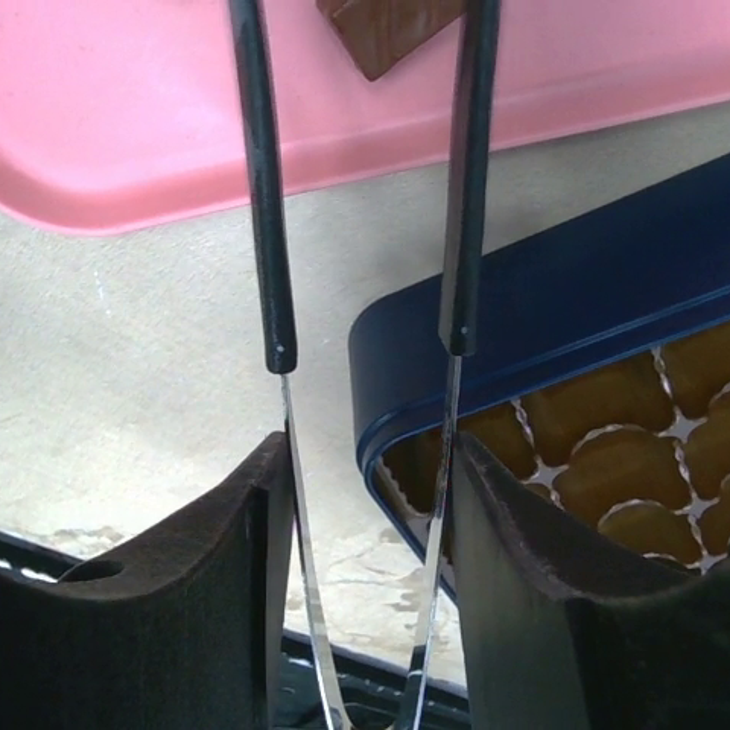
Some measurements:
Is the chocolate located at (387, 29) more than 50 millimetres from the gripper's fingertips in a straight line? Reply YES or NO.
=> YES
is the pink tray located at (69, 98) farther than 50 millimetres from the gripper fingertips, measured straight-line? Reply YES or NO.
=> YES
